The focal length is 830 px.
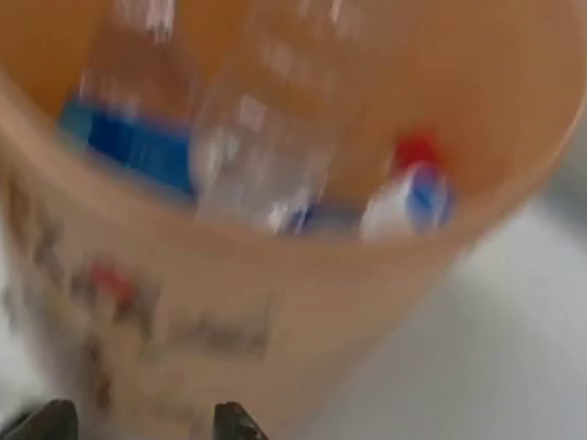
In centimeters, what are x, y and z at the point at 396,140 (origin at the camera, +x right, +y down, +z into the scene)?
(5.0, -3.9, 43.2)

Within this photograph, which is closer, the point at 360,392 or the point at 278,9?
the point at 278,9

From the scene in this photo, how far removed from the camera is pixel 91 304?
12.20 inches

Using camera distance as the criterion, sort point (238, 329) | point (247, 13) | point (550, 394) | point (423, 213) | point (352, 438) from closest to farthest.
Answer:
point (238, 329) → point (423, 213) → point (247, 13) → point (352, 438) → point (550, 394)

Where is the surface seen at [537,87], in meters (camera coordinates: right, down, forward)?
(0.092, -0.050, 0.339)

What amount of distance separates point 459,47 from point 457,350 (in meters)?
0.218

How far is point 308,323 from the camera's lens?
0.959 ft

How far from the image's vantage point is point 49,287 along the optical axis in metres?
0.323

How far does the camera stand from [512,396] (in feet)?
1.729

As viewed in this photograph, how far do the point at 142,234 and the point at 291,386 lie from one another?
0.130 meters

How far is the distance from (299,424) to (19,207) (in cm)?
24.6

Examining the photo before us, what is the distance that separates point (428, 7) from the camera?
39.8cm

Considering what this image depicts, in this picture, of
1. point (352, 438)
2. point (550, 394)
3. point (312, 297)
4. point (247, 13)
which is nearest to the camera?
point (312, 297)

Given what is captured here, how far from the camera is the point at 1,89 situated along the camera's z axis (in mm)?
262

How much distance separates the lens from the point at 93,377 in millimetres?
368

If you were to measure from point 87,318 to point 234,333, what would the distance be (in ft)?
0.214

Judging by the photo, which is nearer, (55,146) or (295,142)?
(55,146)

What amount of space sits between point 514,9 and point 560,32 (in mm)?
30

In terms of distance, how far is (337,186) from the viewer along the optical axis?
446 mm

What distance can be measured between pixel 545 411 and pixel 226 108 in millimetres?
278

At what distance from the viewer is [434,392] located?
20.24 inches

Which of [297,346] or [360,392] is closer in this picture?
[297,346]

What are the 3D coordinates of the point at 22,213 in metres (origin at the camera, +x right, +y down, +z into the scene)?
(-0.098, -0.003, 0.290)
